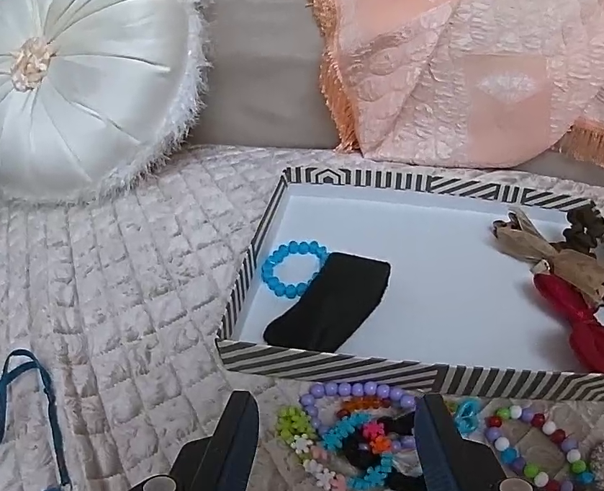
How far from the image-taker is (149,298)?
1.226 ft

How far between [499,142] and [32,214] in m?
0.588

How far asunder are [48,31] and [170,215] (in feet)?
0.986

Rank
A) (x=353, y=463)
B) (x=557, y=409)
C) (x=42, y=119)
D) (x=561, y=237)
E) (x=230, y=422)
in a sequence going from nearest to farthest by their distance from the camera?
(x=230, y=422)
(x=353, y=463)
(x=557, y=409)
(x=561, y=237)
(x=42, y=119)

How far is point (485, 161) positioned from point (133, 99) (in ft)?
1.367

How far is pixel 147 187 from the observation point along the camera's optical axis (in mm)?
520

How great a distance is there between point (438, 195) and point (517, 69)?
0.616 feet

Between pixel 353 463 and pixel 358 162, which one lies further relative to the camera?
pixel 358 162

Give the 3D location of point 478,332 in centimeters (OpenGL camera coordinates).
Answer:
(13.5, -6.4, -31.6)

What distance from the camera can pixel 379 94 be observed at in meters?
0.504

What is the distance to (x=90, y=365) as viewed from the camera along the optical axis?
313 millimetres

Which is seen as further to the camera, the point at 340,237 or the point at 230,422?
the point at 340,237

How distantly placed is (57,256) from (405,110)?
434mm

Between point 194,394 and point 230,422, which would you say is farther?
point 194,394

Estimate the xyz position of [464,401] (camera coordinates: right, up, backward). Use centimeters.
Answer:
(10.3, -9.8, -25.6)

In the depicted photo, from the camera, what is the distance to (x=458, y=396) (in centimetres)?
27.4

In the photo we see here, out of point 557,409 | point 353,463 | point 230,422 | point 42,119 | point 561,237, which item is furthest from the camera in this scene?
point 42,119

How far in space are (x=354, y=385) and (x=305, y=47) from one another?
431 mm

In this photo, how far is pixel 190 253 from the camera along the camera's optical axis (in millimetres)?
421

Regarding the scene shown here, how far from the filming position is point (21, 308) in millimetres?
370

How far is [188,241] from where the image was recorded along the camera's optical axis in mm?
433

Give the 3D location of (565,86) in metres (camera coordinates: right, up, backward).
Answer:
(0.291, 0.189, -0.417)

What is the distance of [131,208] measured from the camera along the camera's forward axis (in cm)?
48.7
